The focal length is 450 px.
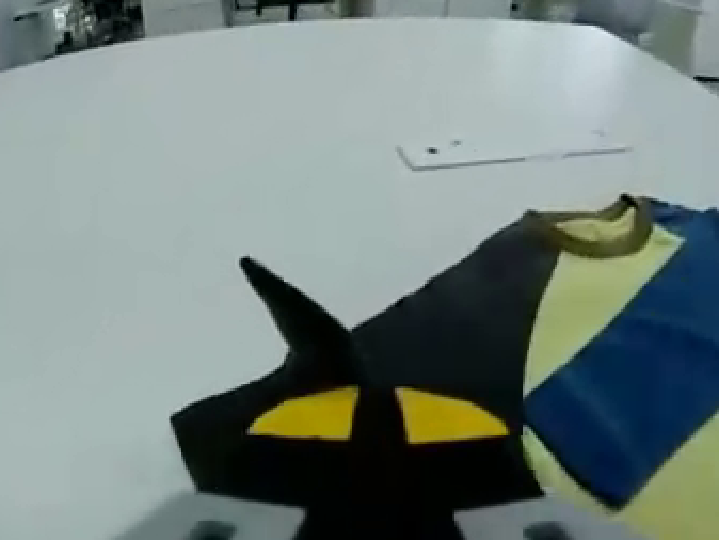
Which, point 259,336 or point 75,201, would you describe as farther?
point 75,201

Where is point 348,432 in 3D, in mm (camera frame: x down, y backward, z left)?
(35, -94, 2)

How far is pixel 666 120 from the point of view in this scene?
1.796ft

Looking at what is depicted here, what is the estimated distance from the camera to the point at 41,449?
0.207 metres

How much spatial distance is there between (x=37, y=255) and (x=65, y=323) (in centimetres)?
9.8

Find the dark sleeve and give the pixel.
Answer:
(417, 353)

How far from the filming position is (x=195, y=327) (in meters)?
0.284

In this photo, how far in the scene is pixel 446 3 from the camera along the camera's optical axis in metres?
2.042

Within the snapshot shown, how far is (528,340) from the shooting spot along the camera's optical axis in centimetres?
27.6

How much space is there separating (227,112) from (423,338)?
38.7 centimetres

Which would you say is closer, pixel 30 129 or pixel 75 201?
pixel 75 201

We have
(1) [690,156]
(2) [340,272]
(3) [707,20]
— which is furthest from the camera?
(3) [707,20]

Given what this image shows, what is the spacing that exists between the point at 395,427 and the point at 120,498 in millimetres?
188

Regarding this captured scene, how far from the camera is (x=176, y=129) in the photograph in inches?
19.07

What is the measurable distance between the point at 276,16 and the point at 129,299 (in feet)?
10.459

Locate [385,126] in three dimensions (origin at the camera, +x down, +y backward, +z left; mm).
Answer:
(-158, -486, -28)

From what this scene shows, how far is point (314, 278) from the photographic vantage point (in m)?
0.319

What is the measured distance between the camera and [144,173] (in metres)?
0.417
